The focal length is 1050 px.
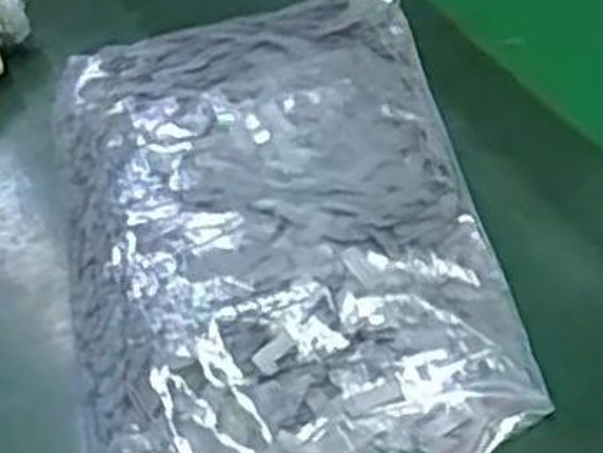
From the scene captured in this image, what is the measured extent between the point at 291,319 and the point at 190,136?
4.54 inches

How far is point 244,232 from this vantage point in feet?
1.493

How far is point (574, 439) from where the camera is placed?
1.342 feet

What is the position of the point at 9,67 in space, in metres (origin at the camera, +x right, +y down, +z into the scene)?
(-0.158, -0.085, 0.576)

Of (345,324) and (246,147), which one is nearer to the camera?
(345,324)

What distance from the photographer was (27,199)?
52.3 centimetres

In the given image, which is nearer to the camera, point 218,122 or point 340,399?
point 340,399

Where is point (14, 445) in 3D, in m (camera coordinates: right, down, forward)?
(-0.118, 0.090, 0.429)

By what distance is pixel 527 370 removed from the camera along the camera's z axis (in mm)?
414

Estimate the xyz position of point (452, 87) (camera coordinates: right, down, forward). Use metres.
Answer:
(0.076, -0.069, 0.536)

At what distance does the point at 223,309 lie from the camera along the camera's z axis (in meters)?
0.427

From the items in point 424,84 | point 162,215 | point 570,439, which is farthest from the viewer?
point 424,84

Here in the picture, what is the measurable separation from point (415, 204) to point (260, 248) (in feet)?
0.235

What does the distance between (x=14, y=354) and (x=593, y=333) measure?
251 mm

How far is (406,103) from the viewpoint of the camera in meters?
0.504

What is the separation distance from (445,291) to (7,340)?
0.195 metres

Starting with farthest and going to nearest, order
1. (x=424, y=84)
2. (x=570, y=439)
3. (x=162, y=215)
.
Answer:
(x=424, y=84) > (x=162, y=215) > (x=570, y=439)

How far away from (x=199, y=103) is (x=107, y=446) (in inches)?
7.10

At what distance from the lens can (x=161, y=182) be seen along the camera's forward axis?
0.481 metres

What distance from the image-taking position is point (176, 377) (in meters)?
0.414

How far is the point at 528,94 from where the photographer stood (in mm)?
530

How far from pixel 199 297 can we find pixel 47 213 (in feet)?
0.383

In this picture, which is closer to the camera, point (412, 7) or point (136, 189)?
point (136, 189)
